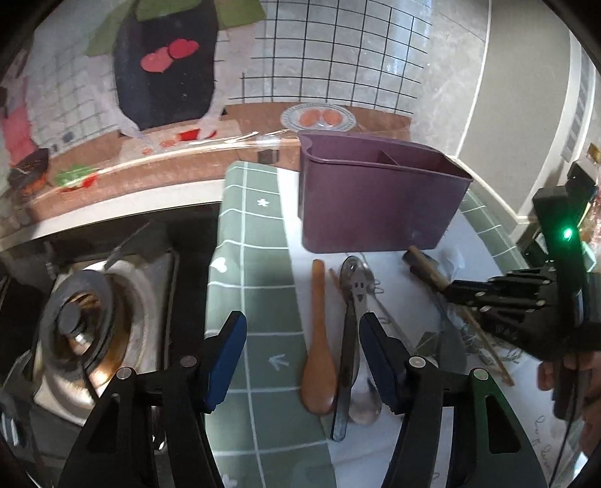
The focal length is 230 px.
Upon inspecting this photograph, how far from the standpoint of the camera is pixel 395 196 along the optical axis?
205mm

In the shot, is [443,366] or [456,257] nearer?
[443,366]

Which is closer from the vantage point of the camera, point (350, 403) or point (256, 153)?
point (350, 403)

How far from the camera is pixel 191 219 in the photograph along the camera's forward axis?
27.1 centimetres

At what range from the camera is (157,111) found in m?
0.255

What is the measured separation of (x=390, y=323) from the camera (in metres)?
0.197

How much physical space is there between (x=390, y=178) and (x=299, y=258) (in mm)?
122

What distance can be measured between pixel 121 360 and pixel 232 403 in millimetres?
107

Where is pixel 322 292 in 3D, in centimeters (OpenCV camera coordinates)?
(2.1, 4.6, 21.5)

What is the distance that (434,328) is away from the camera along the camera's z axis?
0.631ft

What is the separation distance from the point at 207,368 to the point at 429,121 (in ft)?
1.548

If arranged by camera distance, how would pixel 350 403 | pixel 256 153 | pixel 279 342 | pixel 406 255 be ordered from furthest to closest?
pixel 256 153 → pixel 406 255 → pixel 279 342 → pixel 350 403

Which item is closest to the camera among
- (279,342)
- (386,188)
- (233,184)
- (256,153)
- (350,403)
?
(350,403)

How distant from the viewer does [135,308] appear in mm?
176

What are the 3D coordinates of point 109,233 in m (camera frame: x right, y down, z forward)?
(-0.269, -0.018, 0.247)

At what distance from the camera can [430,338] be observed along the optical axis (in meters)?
0.185

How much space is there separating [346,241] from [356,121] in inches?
8.79

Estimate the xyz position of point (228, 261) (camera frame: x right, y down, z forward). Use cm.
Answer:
(-7.0, 1.7, 21.8)

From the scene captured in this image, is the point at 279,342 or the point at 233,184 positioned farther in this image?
the point at 233,184

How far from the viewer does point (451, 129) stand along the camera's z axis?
0.355 metres

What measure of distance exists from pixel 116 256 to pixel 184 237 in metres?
0.095

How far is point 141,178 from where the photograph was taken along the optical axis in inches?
12.26

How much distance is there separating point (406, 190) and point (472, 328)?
6.56 inches
